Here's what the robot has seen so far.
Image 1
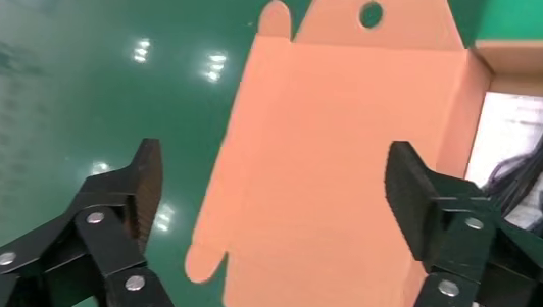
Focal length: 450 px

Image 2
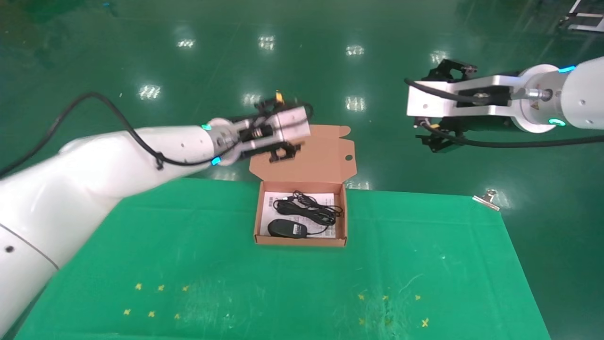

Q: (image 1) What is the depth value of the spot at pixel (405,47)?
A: 39.5 cm
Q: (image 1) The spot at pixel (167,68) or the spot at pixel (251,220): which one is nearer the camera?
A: the spot at pixel (251,220)
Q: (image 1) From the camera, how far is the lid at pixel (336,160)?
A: 41.6 cm
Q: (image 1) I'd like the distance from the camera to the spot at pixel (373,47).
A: 41.5 cm
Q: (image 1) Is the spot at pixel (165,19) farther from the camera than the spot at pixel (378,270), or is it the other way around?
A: the spot at pixel (165,19)
